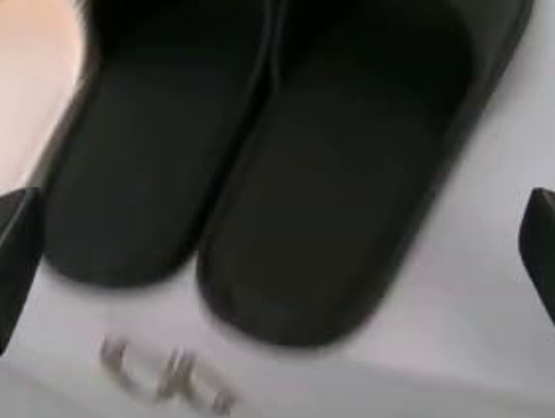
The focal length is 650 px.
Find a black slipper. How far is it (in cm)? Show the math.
Location: (361, 105)
Endpoints: (273, 66), (449, 162)
Size in the image = √((449 − 273)² + (162 − 66)²) = 200 px
Real size ≈ 9.5 cm
Depth = focal length × real size / size in the image = 650 × 9.5 / 200 = 30.9 cm
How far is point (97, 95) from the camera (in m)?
0.336
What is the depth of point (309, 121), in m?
0.303
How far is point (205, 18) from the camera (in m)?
0.335
